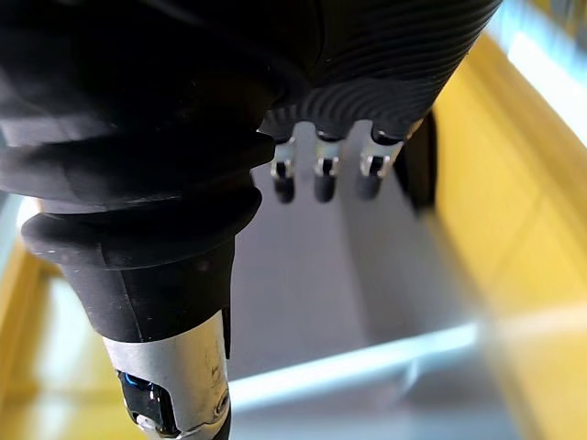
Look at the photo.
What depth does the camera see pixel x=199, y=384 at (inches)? 3.5 in.
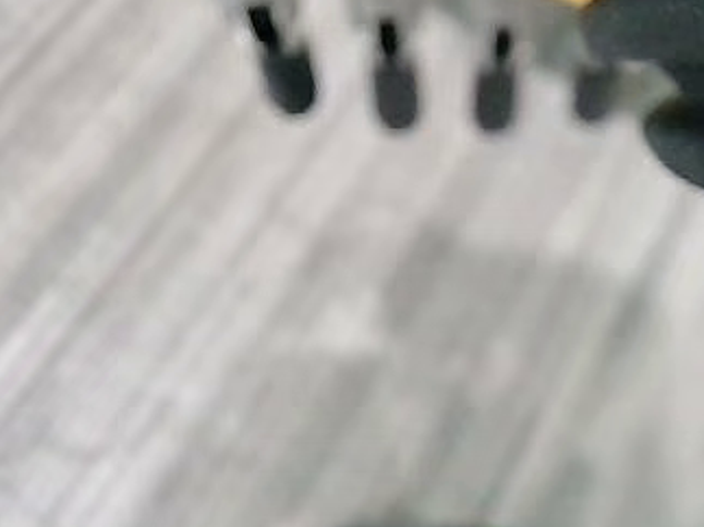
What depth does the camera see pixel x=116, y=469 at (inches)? 20.4 in.
